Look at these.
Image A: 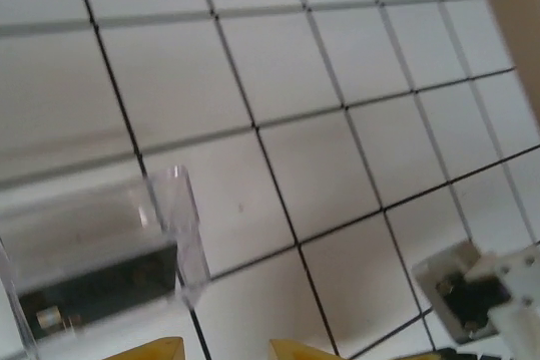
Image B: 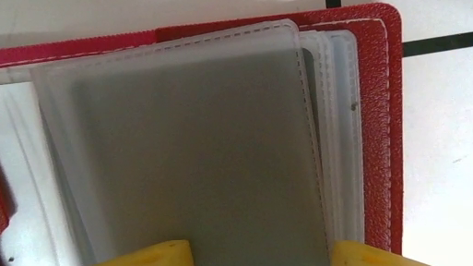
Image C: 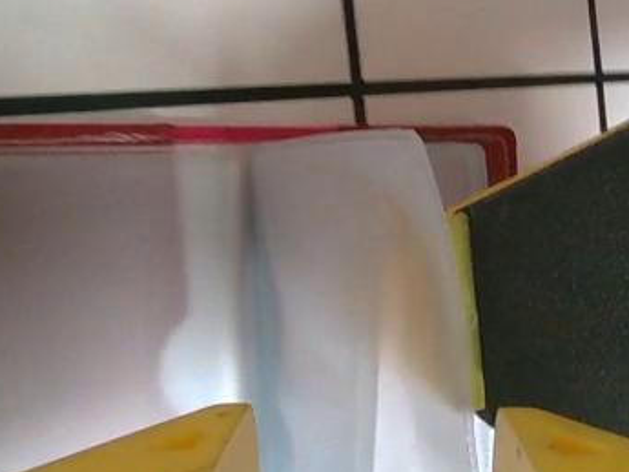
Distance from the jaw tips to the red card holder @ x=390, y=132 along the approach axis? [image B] The forward offset of the red card holder @ x=390, y=132 from the gripper's fingertips along the gripper's axis is 0.014 m.
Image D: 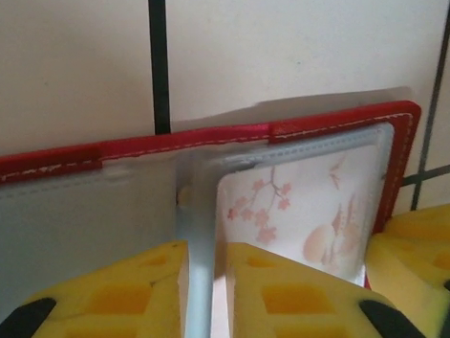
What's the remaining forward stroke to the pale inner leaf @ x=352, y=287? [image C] Projected onto the approach axis, the distance from the fingertips to the pale inner leaf @ x=352, y=287 comes to 0.023 m.
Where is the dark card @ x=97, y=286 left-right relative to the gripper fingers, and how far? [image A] The horizontal offset in the image from the tool tip to the dark card @ x=97, y=286 is 0.067 m left.
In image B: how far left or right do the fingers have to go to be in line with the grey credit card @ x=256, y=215 Relative to the jaws, the side-to-side position of the grey credit card @ x=256, y=215 is 0.001 m left.
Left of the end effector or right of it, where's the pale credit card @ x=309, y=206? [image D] With respect to the fingers, the pale credit card @ x=309, y=206 is located on the right.
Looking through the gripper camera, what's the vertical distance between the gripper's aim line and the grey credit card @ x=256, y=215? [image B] Seen from the wrist camera, the grey credit card @ x=256, y=215 sits off the gripper axis vertically, at 0.010 m up.
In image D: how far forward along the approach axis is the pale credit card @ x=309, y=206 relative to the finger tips Along the tool axis, the pale credit card @ x=309, y=206 sits beyond the tool tip by 0.015 m.
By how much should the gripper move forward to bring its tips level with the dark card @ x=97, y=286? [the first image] The along-axis distance from the fingertips to the dark card @ x=97, y=286 works out to 0.101 m.
